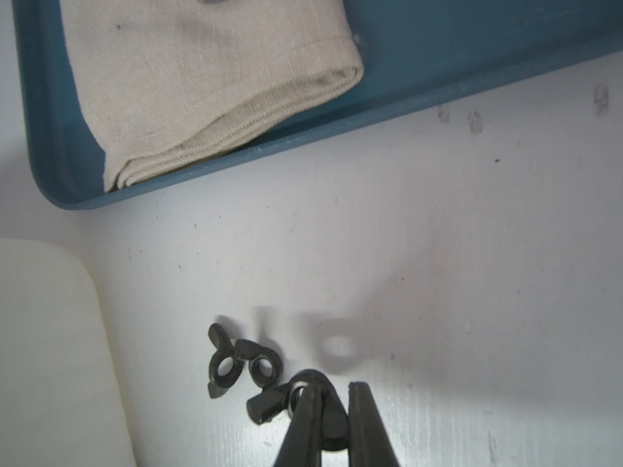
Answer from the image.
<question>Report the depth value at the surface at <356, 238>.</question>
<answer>11.2 centimetres</answer>
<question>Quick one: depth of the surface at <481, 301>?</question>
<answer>9.9 centimetres</answer>
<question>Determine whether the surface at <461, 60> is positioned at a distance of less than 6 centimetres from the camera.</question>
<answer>Nope</answer>
